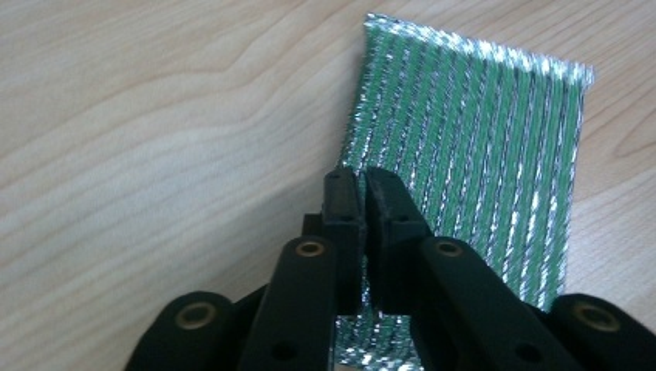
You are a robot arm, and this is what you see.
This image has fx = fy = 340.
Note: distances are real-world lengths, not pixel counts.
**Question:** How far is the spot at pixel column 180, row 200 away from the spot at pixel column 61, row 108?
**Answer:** 2.5 inches

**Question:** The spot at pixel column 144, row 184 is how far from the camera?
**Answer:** 5.1 inches

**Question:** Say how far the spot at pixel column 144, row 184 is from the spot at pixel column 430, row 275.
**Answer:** 4.4 inches

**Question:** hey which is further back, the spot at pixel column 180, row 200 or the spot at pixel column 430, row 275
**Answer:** The spot at pixel column 180, row 200

